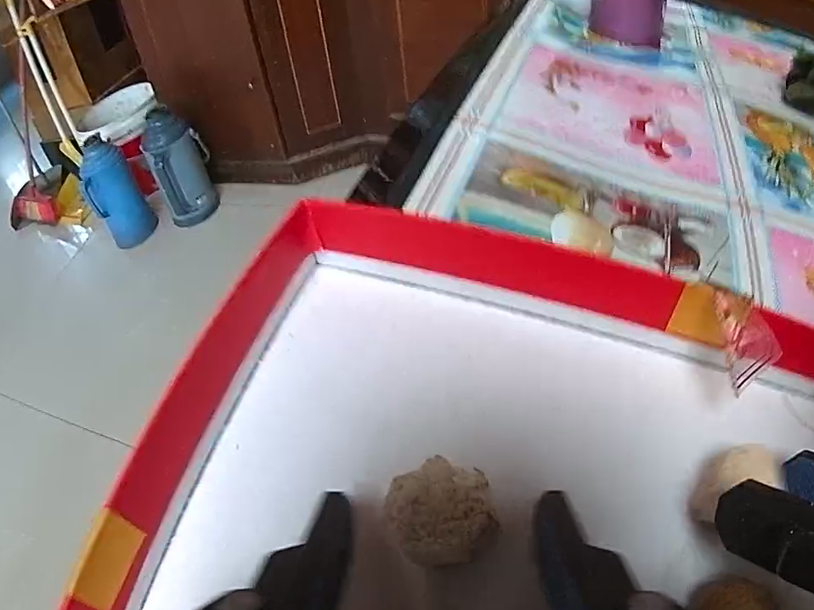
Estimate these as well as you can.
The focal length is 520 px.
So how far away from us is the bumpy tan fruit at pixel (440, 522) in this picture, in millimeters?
Its depth is about 113 millimeters.
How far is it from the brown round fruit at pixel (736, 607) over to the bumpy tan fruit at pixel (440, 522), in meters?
About 0.075 meters apart.
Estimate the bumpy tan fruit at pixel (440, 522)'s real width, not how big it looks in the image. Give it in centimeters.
Something like 2.5 centimeters.
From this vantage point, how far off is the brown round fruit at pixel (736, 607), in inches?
I'd estimate 4.0 inches.
